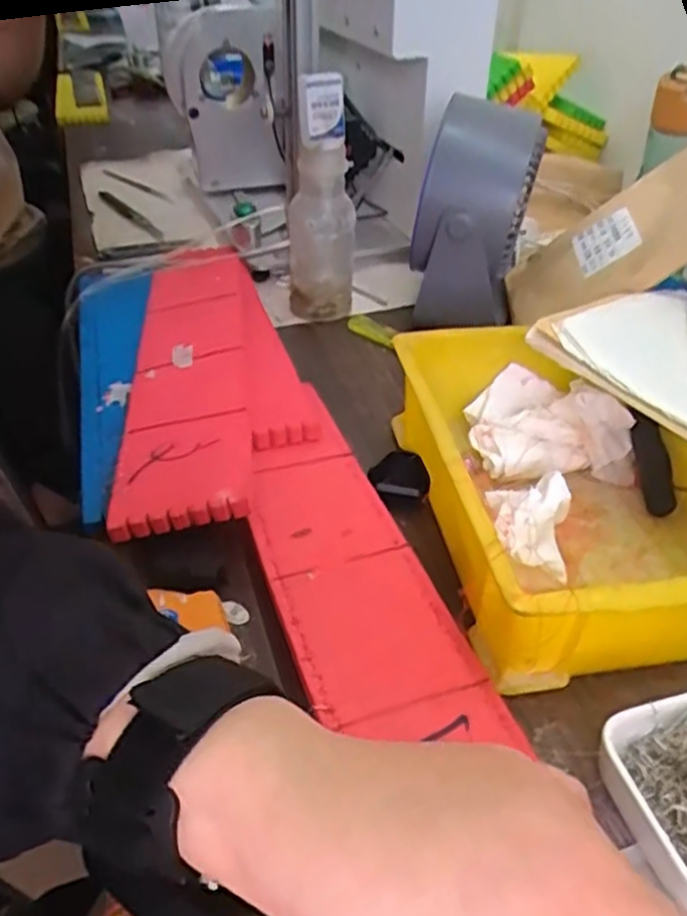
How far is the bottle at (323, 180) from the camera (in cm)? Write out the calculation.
Edge pixels: (323, 73), (321, 320)
Physical size: about 21.0 cm
Size in pixels = sqrt((323 - 321)^2 + (320 - 73)^2) = 247 px
Focal length: about 710 px
Distance = focal length * physical size / size in pixels = 710 * 21.0 / 247 = 60.4 cm
